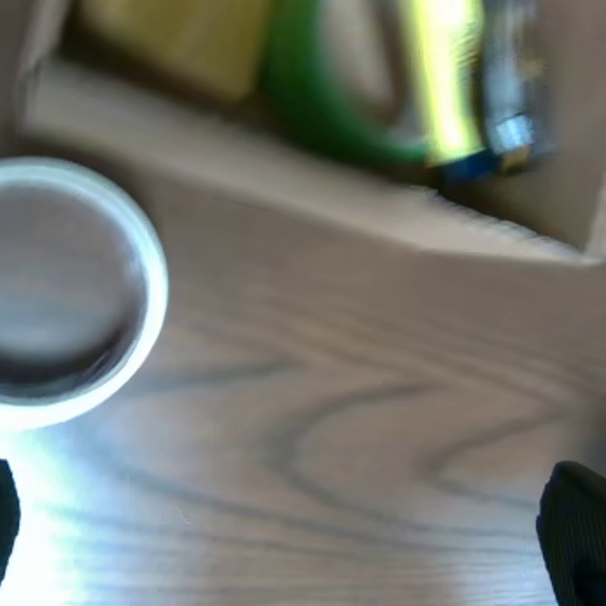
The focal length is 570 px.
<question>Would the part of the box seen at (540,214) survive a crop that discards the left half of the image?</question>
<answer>yes</answer>
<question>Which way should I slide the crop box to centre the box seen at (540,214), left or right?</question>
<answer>right</answer>
